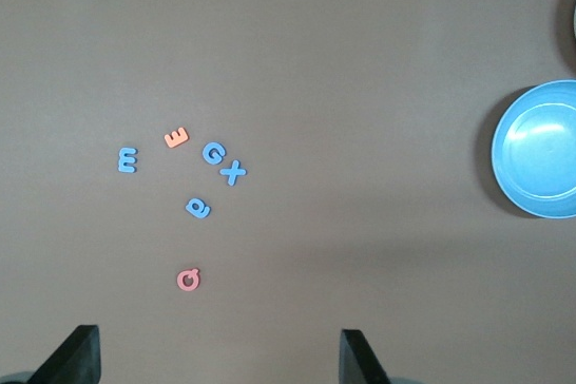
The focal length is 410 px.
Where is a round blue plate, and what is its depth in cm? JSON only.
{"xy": [536, 137], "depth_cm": 59.6}
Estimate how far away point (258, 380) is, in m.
0.65
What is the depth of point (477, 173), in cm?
60.9
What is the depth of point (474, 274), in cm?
62.2
